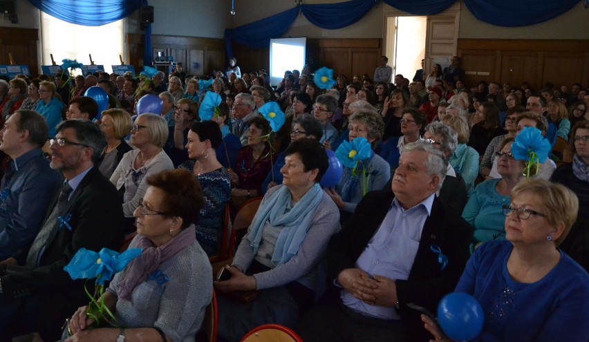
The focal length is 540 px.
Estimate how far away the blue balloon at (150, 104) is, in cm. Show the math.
Endpoints: (135, 104), (162, 104)
Actual size ≈ 26.2 cm
Size in pixels = 162 − 135 = 27 px
Distance from the camera = focal length × actual size ÷ size in pixels = 540 × 26.2 ÷ 27 = 524.0 cm
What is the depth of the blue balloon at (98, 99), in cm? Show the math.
Endpoints: (91, 86), (105, 110)
Actual size ≈ 29.9 cm
Size in pixels = √((105 − 91)² + (110 − 86)²) = 28 px
Distance from the camera = focal length × actual size ÷ size in pixels = 540 × 29.9 ÷ 28 = 576.6 cm
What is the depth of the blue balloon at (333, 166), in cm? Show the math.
Endpoints: (332, 150), (326, 188)
Actual size ≈ 20.0 cm
Size in pixels = √((332 − 326)² + (188 − 150)²) = 38 px
Distance from the camera = focal length × actual size ÷ size in pixels = 540 × 20.0 ÷ 38 = 284.2 cm
